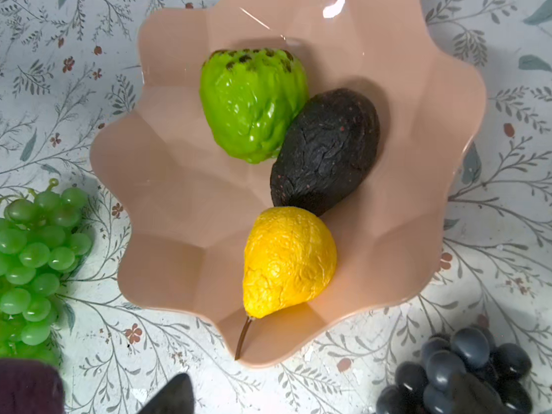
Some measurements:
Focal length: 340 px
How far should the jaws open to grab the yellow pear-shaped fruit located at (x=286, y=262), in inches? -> roughly 2.1 in
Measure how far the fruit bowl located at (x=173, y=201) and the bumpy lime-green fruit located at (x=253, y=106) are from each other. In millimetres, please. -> roughly 97 mm
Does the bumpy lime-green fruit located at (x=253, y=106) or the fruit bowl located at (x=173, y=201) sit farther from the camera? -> the fruit bowl
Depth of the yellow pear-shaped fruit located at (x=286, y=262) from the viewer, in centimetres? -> roughly 18.1 cm
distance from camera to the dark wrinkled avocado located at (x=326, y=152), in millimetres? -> roughly 200 mm
